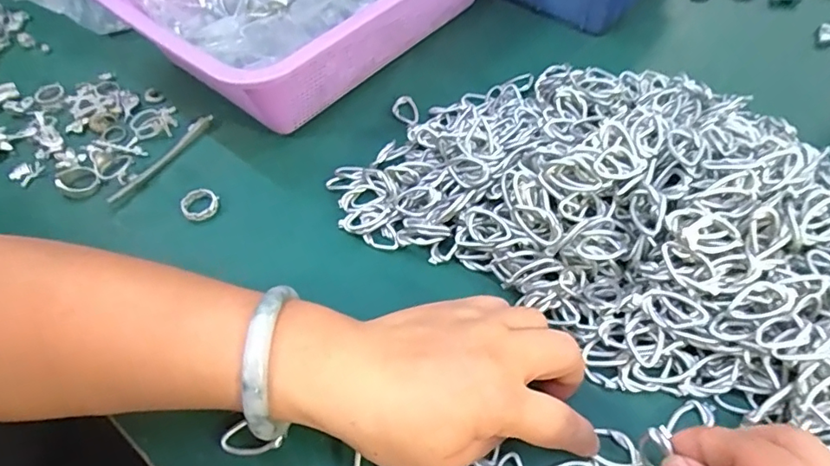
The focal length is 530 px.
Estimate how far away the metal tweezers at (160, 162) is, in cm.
39.5
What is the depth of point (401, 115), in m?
0.418
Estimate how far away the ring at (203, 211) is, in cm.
36.9
